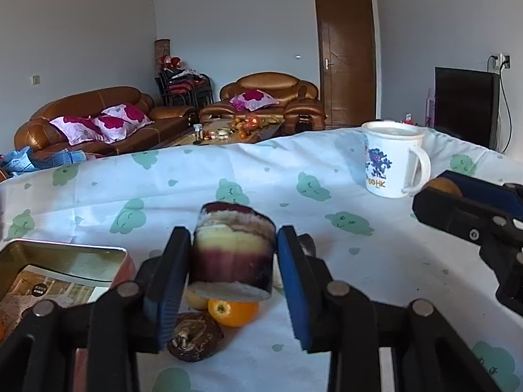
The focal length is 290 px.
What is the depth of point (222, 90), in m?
4.073
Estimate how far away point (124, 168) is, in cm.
41.4
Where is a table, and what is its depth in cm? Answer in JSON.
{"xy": [407, 254], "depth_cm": 24.9}
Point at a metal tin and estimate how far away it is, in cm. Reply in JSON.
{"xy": [19, 254], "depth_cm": 23.4}
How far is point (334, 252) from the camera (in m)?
0.271
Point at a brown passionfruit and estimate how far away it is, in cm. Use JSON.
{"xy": [194, 339], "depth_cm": 16.6}
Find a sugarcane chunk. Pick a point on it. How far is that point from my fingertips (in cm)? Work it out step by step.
Where the fingertips would meet: at (233, 236), depth ~ 13.1 cm
Sugarcane chunk: at (233, 250), depth ~ 10.5 cm
Ahead = object depth - fingertip depth = 10.5 - 13.1 = -2.6 cm
Right of the fingertips ~ 0.0 cm
Down from the fingertips ~ -0.1 cm
Straight-line distance = sqrt(ahead**2 + right**2 + down**2) = sqrt((-2.6)**2 + 0.0**2 + (-0.1)**2) = 2.6 cm
